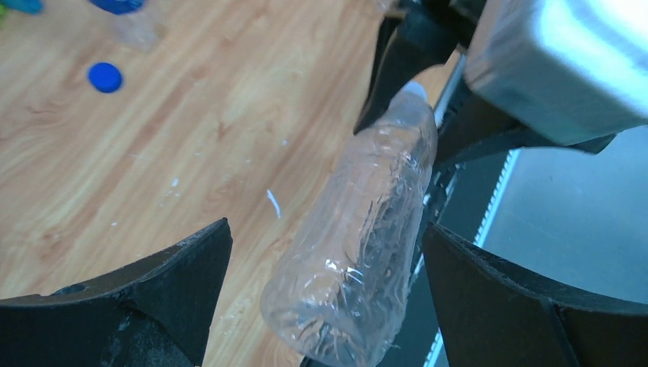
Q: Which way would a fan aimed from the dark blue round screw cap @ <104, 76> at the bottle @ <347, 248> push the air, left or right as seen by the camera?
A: Right.
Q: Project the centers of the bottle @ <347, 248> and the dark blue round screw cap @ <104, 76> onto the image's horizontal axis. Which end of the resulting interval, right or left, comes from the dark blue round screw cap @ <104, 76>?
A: Left.
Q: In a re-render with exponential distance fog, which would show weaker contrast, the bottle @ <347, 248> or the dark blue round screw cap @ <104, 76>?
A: The dark blue round screw cap.
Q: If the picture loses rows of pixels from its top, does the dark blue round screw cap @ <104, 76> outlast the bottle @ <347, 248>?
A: No.
